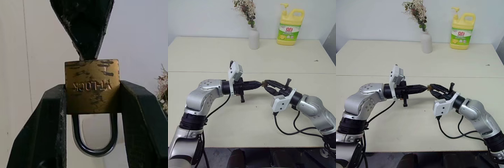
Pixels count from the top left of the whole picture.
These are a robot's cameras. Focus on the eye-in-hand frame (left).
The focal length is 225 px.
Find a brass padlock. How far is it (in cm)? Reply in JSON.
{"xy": [92, 86], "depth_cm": 9.9}
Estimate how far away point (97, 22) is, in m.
0.097
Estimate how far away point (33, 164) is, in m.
0.060
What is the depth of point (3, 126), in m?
0.242
